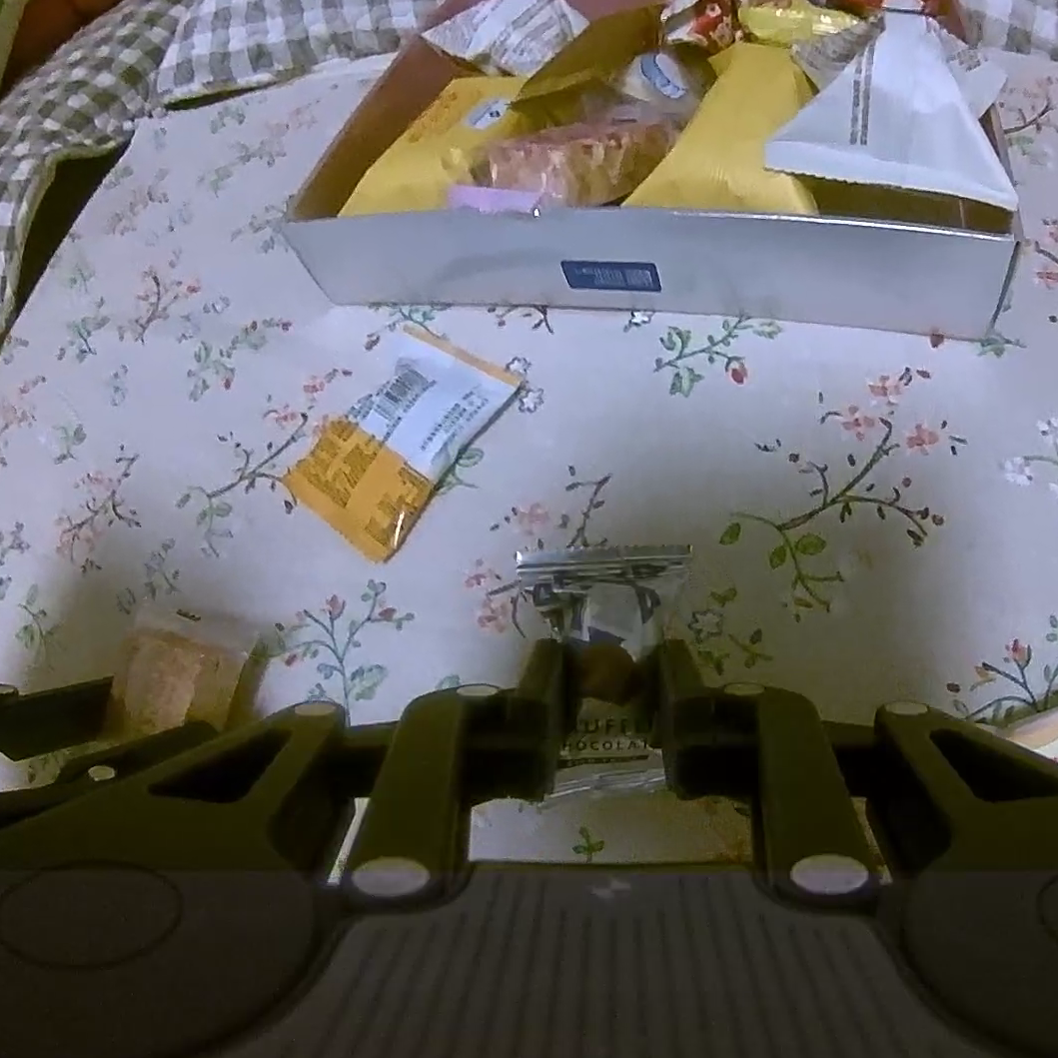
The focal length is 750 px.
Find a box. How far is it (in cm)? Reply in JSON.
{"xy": [645, 269], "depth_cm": 22.6}
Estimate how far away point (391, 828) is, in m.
0.063
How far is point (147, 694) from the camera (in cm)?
18.3
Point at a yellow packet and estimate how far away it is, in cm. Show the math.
Position in the image: (400, 449)
Opposite edges: (330, 527), (462, 360)
Size in the image = √((462 - 330)² + (527 - 360)²) = 213 px
Actual size ≈ 7.0 cm
Distance = focal length · actual size / size in the image = 750 · 7.0 / 213 = 24.6 cm
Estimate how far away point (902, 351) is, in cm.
22.0
